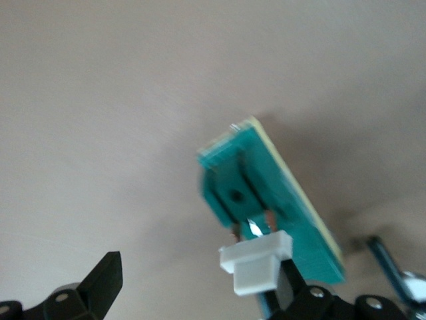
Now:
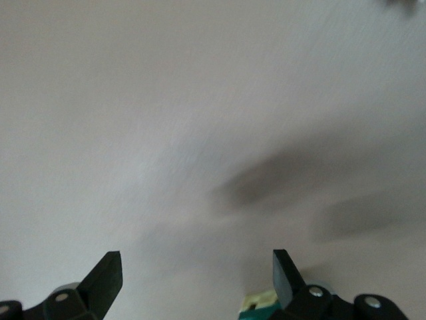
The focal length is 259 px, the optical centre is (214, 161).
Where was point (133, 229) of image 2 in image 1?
[86, 98]
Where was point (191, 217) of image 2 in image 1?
[142, 64]
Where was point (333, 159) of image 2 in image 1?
out of view
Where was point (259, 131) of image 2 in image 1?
out of view
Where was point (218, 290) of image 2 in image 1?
[179, 147]
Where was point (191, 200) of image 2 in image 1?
[140, 41]
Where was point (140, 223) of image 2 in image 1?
[92, 88]
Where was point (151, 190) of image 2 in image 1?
[98, 42]
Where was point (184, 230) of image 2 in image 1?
[137, 82]
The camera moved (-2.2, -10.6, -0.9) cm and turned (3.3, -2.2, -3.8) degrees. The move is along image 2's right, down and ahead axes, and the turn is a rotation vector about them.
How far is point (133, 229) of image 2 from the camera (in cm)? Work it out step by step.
Same point in image 1: (86, 98)
Lens distortion: small
Corrected for the turn = (86, 98) rotated by (-3.3, 2.2, 3.8) degrees = (103, 107)
Parallax in y = 107 − 229 = -122 px
Pixels from centre = 107 − 161 = -54 px
Depth = (focal length × move down − pixels from centre × move ahead) ÷ parallax = (259 × (-10.6) − (-54) × (-0.9)) ÷ (-122) = (-2745.4 − 48.6) ÷ (-122) = -2794 ÷ (-122) = 22.9 cm
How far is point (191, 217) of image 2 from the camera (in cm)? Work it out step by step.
Same point in image 1: (142, 64)
Lens distortion: small
Corrected for the turn = (142, 64) rotated by (-3.3, 2.2, 3.8) degrees = (160, 77)
Parallax in y = 77 − 217 = -140 px
Pixels from centre = 77 − 161 = -84 px
Depth = (focal length × move down − pixels from centre × move ahead) ÷ parallax = (259 × (-10.6) − (-84) × (-0.9)) ÷ (-140) = (-2745.4 − 75.6) ÷ (-140) = -2821 ÷ (-140) = 20.1 cm
